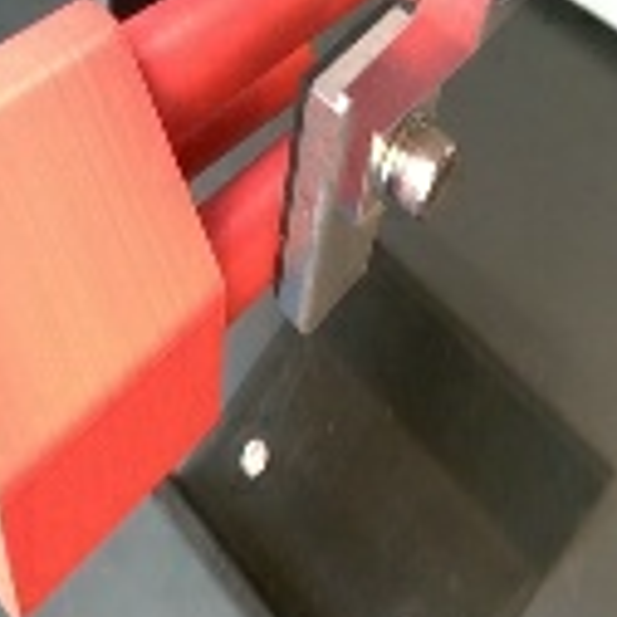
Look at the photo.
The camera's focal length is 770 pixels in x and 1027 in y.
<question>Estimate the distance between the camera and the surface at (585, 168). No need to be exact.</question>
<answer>0.33 metres</answer>
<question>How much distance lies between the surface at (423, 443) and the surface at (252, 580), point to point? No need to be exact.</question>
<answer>0.08 metres</answer>
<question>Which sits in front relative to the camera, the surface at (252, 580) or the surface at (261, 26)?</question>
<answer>The surface at (261, 26)</answer>
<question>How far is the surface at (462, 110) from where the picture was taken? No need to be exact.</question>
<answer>0.34 metres</answer>
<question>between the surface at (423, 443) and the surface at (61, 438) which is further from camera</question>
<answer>The surface at (423, 443)</answer>
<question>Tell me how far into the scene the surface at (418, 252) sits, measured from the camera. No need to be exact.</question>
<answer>0.33 metres</answer>
